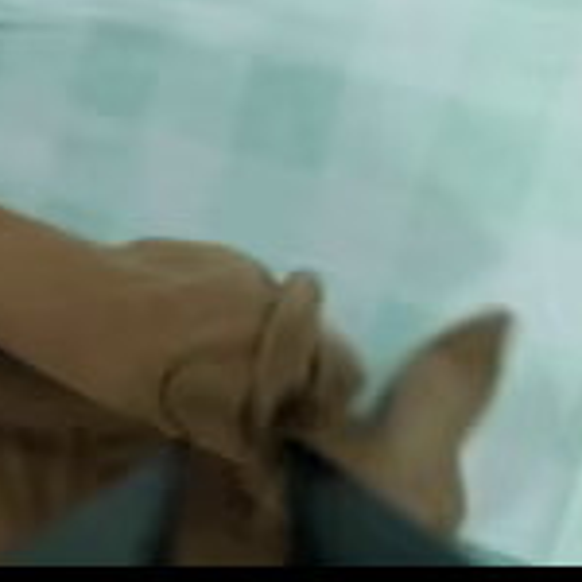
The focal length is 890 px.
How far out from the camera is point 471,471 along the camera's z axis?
0.341 metres

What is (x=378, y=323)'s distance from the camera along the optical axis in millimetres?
354

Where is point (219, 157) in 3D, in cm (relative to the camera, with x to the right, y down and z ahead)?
(-3.0, -5.7, 37.5)

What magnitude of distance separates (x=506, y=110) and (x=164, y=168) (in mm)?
141

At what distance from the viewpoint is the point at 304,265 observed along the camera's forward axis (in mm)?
363

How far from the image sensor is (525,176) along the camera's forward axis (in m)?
0.342

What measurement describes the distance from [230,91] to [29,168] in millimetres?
100

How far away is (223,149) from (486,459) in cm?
16.3

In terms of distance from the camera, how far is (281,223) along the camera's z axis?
1.202 feet

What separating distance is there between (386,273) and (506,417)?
71 mm

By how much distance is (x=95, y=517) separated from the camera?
0.146 m

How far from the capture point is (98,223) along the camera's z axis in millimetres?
388

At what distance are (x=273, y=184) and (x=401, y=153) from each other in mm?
53

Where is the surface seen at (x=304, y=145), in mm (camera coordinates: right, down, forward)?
(5, -60, 365)

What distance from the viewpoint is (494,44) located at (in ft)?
1.135

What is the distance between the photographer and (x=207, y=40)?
1.240 ft

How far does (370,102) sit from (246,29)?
6.3cm

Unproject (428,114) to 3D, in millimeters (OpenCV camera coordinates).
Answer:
(54, -69, 352)
